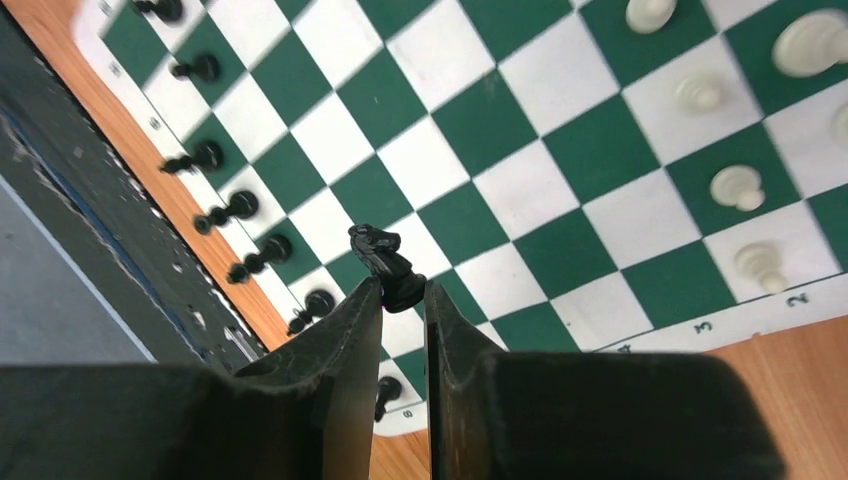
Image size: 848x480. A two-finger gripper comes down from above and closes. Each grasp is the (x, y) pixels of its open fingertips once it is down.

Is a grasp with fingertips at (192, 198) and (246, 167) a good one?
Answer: No

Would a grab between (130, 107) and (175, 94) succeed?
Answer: No

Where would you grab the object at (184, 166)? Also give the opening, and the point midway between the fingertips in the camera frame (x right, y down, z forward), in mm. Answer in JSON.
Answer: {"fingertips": [[178, 178], [226, 137]], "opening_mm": 52, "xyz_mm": [-130, -47, 253]}

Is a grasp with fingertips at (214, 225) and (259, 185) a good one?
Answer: Yes

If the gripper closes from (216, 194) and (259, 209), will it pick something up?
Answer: Yes

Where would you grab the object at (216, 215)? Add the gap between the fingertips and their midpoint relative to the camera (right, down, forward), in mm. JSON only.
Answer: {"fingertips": [[226, 232], [250, 181]], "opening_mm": 44, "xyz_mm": [-110, -18, 257]}

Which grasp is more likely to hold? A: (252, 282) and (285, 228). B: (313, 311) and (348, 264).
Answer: A

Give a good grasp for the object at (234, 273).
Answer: [[235, 242], [295, 267]]

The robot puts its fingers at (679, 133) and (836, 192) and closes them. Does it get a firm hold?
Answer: No

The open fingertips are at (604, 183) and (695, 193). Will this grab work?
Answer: No

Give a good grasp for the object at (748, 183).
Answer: [[683, 182], [785, 193]]

